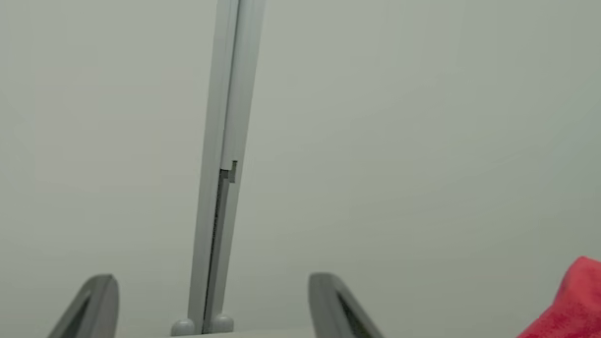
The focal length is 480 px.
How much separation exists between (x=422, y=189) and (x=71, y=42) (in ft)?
2.04

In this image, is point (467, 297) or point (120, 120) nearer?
point (120, 120)

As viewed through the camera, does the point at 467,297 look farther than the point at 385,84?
Yes

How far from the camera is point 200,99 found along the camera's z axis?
680 millimetres

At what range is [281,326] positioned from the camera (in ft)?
2.78

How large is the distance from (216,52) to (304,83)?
0.14 meters

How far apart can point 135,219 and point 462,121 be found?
1.917 ft

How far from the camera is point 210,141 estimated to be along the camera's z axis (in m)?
0.70

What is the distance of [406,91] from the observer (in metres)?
0.84

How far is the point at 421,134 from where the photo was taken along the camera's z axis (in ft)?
2.87

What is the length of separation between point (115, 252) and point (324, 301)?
2.079ft

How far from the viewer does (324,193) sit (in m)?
0.82

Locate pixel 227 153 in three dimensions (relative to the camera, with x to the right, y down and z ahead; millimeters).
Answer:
(-110, -22, 725)

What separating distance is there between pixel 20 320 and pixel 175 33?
450 mm

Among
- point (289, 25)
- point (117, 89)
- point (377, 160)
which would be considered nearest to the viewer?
point (117, 89)

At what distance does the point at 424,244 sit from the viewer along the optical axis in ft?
3.09

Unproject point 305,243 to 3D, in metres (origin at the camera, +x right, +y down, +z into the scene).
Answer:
(0.007, 0.127, 0.826)

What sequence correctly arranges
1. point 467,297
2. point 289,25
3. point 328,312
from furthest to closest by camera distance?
point 467,297 → point 289,25 → point 328,312

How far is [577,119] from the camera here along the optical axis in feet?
3.37

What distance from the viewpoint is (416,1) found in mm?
806

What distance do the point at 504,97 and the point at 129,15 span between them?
658 millimetres

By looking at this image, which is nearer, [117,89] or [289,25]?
[117,89]

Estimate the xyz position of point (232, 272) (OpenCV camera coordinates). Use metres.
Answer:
(-0.111, 0.170, 0.775)
